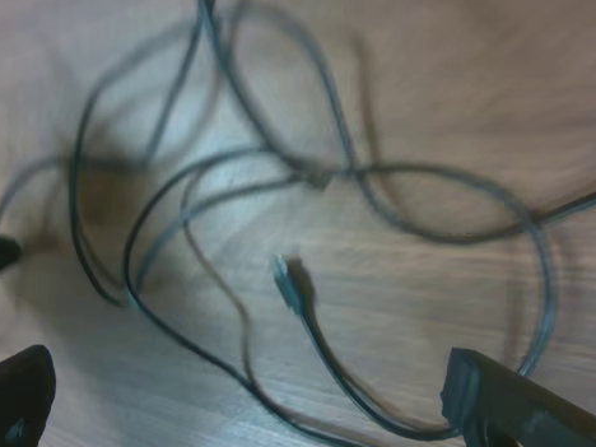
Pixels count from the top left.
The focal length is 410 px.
Prompt: Along the direction of approach, how far does the metal-tipped plug lie ahead of the tips? Tell me briefly.
Response: Something like 8.5 centimeters.

Prompt: teleop check: sideways distance from claw to the metal-tipped plug? Tell me briefly.
Response: Close to 1.6 centimeters to the right.

